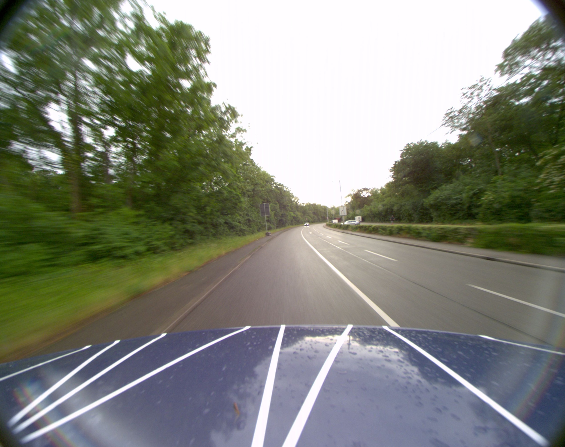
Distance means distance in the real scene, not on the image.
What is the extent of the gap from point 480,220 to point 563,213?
23.7 feet

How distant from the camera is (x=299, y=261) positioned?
876cm

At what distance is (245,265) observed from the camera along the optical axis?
8187 mm

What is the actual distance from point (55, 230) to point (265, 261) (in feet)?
21.8

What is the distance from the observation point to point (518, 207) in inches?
728

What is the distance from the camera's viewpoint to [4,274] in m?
4.24

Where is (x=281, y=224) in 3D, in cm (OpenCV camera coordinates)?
(-66, -33, 5630)

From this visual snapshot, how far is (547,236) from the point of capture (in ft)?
21.8

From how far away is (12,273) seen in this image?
434 cm

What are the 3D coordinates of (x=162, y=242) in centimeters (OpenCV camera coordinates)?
(-565, 77, 928)

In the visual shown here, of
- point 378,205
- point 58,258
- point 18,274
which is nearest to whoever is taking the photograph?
point 18,274

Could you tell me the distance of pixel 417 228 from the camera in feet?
44.0

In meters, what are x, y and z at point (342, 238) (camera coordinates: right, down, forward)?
(5.87, 1.23, 19.77)

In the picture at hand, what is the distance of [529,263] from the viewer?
651cm

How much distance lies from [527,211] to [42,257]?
31.1 metres

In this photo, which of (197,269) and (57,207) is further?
(57,207)

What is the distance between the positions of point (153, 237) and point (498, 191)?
1185 inches

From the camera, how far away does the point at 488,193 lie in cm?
2023

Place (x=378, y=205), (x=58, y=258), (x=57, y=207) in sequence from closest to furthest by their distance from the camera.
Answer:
(x=58, y=258) < (x=57, y=207) < (x=378, y=205)

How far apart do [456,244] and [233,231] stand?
1804 centimetres

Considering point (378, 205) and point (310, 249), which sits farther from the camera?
point (378, 205)

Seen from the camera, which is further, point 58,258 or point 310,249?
point 310,249

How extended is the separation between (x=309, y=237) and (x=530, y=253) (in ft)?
52.4
